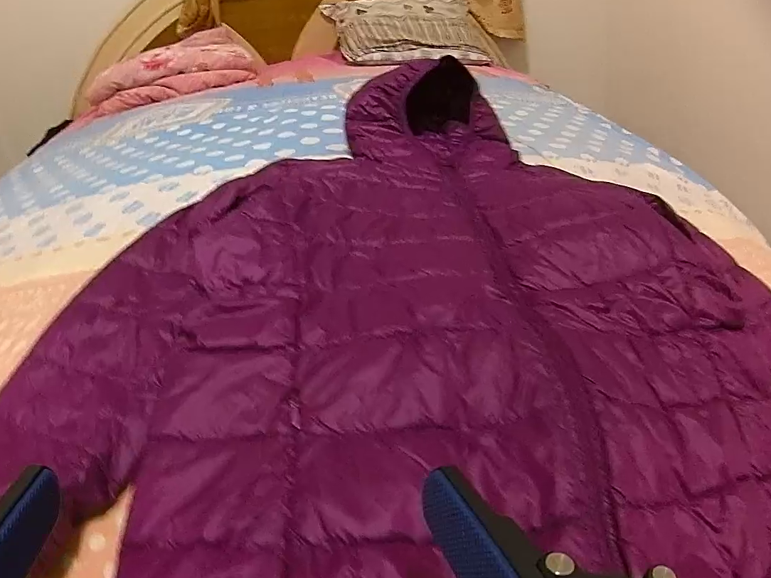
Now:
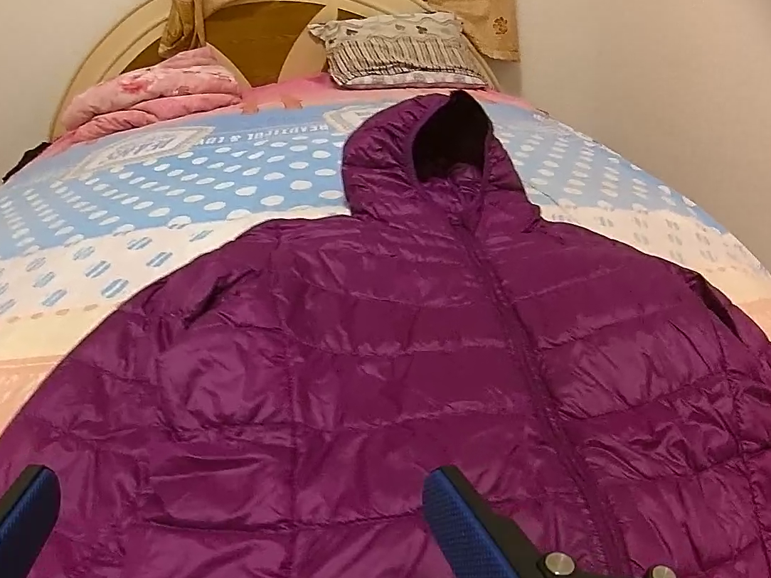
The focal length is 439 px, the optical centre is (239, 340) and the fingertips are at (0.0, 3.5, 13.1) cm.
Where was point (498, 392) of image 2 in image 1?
[474, 278]
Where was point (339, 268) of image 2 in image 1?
[338, 189]
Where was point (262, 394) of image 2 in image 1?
[272, 269]
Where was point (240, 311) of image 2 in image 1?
[256, 212]
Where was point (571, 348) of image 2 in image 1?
[532, 242]
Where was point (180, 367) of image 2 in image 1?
[206, 257]
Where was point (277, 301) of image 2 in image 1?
[286, 207]
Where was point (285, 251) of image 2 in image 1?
[293, 177]
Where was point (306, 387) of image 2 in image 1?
[309, 263]
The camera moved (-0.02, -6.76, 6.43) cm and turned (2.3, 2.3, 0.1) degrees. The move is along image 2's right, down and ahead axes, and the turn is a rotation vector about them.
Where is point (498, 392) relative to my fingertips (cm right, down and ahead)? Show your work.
Same point in image 1: (474, 278)
Lens distortion: too large to triangulate
Depth by eye ≈ 20.8 cm
Right of the camera ≈ 14.1 cm
Down from the camera ≈ 2.8 cm
Offset = (right, down, depth) - fingertips = (14.1, 2.8, 20.8) - (0.0, 3.5, 13.1) = (14.1, -0.7, 7.7) cm
Would the fingertips close on that exact spot? no
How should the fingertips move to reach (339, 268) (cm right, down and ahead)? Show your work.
Same point in image 1: (338, 189)
Lens distortion: too large to triangulate
Depth by eye ≈ 32.2 cm
Right of the camera ≈ 7.5 cm
Down from the camera ≈ -5.4 cm
Offset = (right, down, depth) - fingertips = (7.5, -5.4, 32.2) - (0.0, 3.5, 13.1) = (7.5, -8.9, 19.1) cm
Would the fingertips close on that exact spot? no
